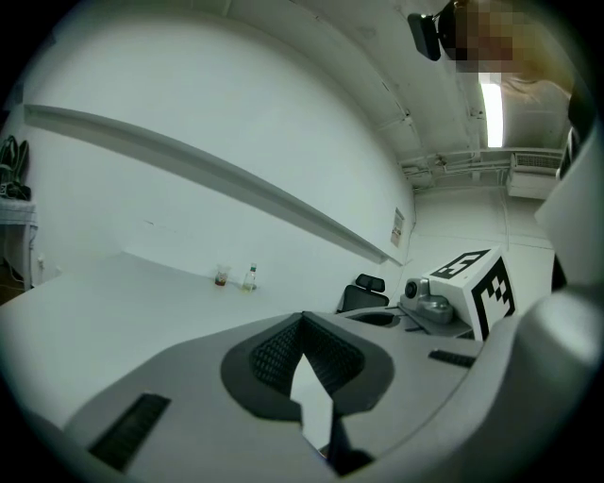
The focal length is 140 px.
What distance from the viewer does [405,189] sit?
2.135m

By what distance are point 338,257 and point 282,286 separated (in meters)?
0.669

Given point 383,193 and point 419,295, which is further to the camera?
point 383,193

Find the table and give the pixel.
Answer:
(114,302)

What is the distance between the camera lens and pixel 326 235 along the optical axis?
4.427ft

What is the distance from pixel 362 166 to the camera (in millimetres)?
1382

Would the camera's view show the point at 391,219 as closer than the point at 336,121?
No

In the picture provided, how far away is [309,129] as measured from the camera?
38.47 inches

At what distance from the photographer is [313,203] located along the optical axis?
3.494 feet

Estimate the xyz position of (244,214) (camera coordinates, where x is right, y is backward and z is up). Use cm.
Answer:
(-39.1, -93.2, 19.2)

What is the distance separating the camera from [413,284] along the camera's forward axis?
0.127m

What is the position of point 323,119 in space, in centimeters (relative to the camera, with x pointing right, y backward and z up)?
(19.1, -104.2, 111.0)

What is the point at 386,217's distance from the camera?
1.745 m

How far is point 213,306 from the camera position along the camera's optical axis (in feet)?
1.795

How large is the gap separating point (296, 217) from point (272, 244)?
0.303 meters

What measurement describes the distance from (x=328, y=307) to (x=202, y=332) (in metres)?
1.355

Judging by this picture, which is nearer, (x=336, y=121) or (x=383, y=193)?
(x=336, y=121)

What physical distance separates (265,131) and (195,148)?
458mm
